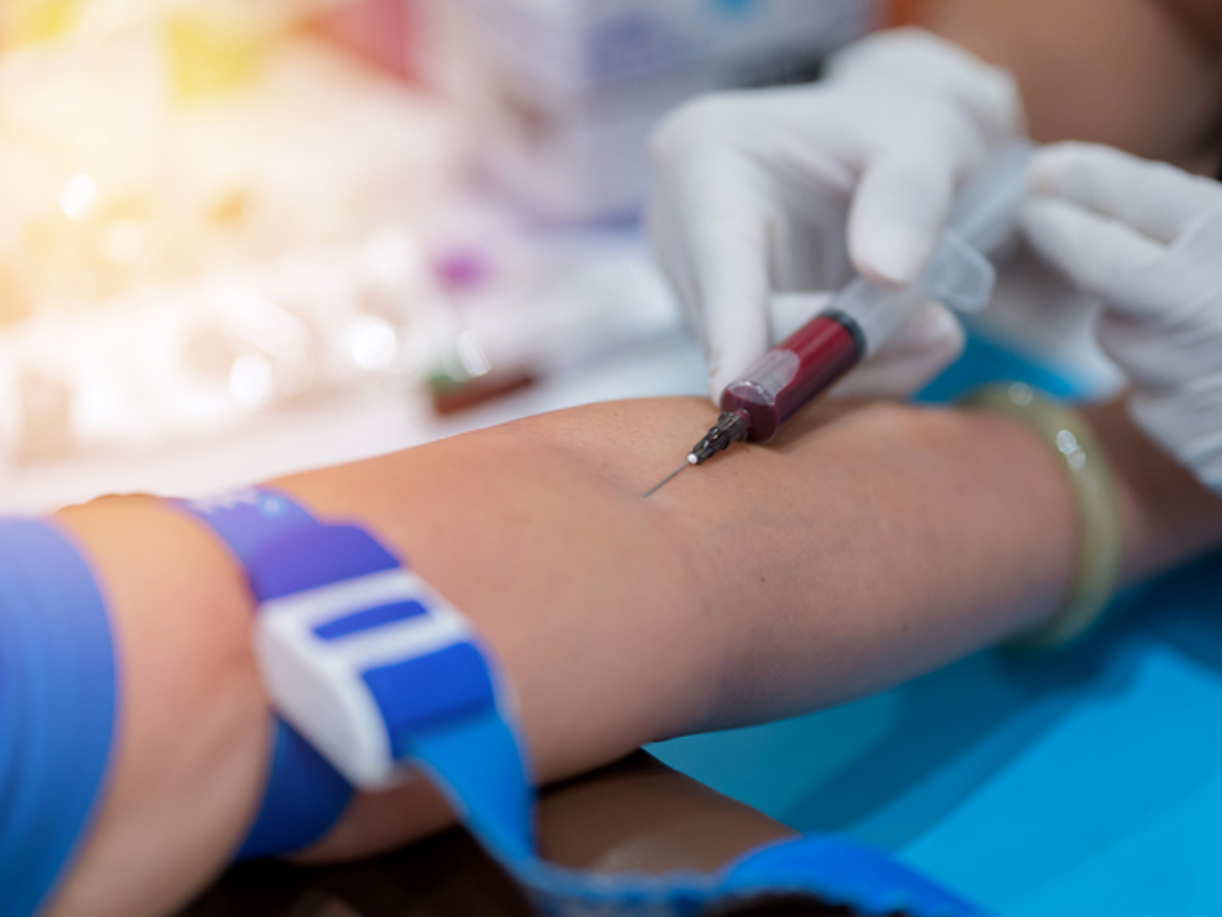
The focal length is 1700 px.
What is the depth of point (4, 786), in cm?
33.1
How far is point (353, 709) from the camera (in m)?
0.329
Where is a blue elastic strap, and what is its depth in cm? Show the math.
Location: (291, 756)
Edge pixels: (245, 494), (302, 847)
Span in the image = √((302 - 245)² + (847 - 494)²) = 358 px
Real span ≈ 7.7 cm
Distance from the camera = focal length × real span / span in the image = 1700 × 7.7 / 358 = 36.6 cm
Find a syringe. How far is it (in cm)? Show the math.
Location: (870, 318)
Edge pixels: (646, 496), (1025, 158)
Span in the image = √((1025 - 646)² + (496 - 158)²) = 508 px
Real span ≈ 14.0 cm
Distance from the camera = focal length × real span / span in the image = 1700 × 14.0 / 508 = 46.9 cm
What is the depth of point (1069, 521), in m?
0.495
